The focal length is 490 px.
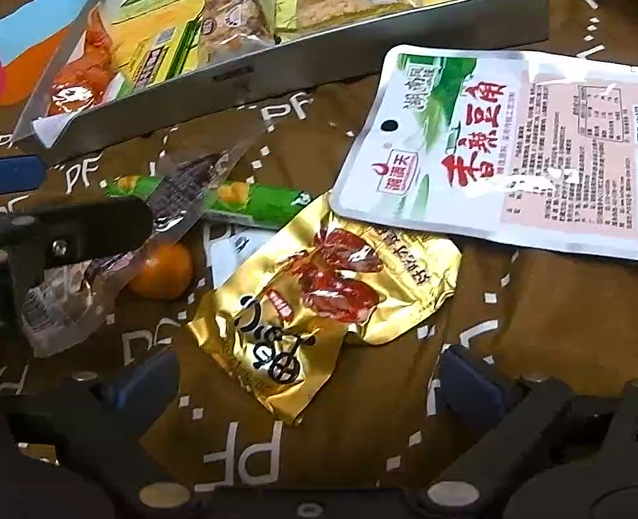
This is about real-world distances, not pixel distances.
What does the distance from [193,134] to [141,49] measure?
0.403ft

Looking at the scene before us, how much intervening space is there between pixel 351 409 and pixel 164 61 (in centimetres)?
25.5

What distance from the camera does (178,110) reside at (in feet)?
0.875

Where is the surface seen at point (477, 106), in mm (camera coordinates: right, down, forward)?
(65, -62, 189)

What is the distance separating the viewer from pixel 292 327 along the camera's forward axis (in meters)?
0.175

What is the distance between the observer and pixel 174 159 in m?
0.258

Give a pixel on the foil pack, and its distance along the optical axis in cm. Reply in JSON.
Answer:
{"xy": [323, 300], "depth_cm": 17.6}

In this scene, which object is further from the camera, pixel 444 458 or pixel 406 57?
pixel 406 57

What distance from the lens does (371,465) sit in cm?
14.6

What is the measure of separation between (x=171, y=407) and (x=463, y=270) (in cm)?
12.4

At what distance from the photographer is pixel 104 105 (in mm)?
263

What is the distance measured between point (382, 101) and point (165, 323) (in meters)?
0.138

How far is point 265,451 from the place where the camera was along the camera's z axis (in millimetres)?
166

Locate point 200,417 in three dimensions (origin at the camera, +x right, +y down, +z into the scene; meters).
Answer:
(-0.045, 0.061, 0.180)

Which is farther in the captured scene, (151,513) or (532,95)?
(532,95)

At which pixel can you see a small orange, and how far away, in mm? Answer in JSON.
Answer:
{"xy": [163, 272], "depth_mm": 208}

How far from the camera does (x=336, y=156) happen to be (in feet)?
0.718

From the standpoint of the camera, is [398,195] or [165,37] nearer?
[398,195]

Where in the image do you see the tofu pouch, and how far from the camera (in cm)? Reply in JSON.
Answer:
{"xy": [541, 155], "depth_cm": 16.9}

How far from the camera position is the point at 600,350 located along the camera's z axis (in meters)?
0.129
